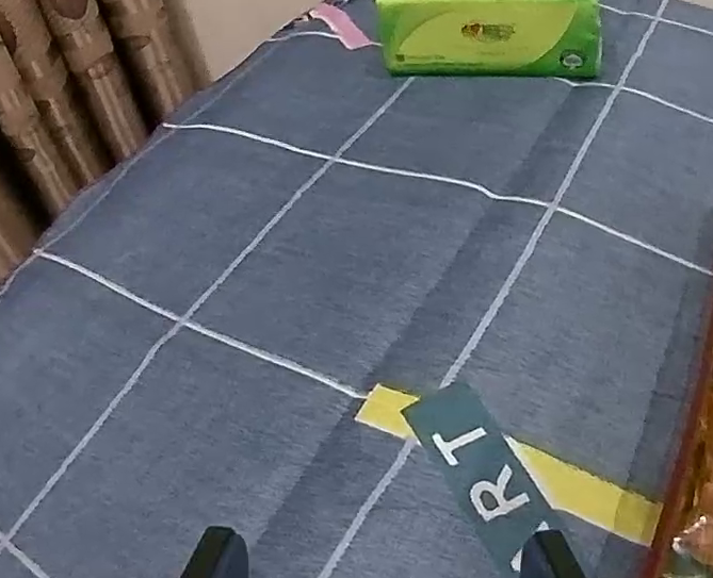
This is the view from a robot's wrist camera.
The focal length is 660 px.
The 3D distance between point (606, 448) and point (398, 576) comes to 9 cm.
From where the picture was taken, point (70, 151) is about 76 cm away.
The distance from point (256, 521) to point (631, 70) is 34 cm.
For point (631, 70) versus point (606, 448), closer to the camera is point (606, 448).
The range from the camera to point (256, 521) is 22 cm.
